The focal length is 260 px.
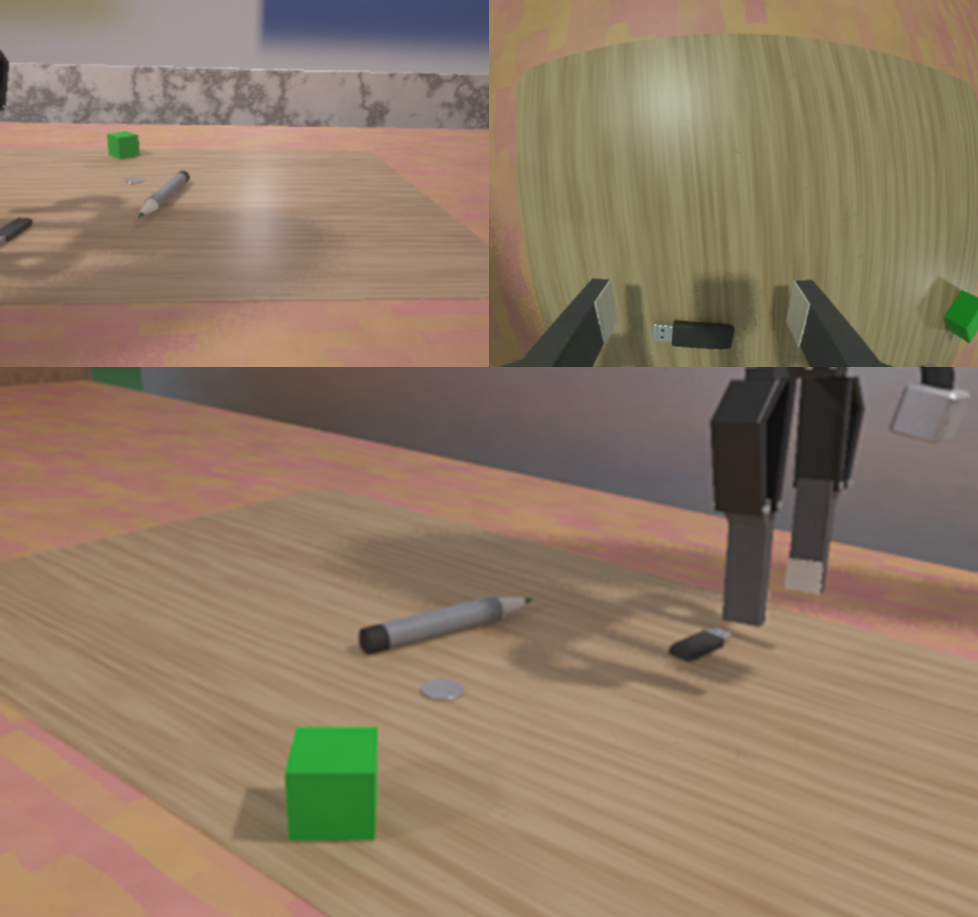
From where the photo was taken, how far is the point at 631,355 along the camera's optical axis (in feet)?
0.44

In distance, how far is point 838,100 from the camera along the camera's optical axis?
157 mm

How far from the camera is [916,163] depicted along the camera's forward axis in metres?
0.17

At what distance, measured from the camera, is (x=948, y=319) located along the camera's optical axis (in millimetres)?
173

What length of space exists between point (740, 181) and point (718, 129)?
0.03 meters

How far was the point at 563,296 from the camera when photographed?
0.422 feet

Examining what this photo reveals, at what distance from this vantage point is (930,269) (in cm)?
17.3

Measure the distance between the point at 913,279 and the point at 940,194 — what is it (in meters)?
0.07

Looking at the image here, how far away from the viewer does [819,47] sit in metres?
0.15

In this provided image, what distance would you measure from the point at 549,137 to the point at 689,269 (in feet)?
0.39

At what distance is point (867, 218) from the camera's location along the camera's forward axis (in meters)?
0.16

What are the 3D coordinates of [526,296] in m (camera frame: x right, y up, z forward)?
(-0.139, -0.074, 0.124)

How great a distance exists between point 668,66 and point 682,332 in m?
0.16

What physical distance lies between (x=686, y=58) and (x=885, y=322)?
237 millimetres

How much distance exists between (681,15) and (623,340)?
21.3 cm

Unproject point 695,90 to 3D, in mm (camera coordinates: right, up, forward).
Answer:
(-20, 53, 143)

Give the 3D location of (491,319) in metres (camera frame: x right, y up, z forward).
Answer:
(-0.185, -0.101, 0.117)

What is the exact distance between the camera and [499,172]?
0.401ft
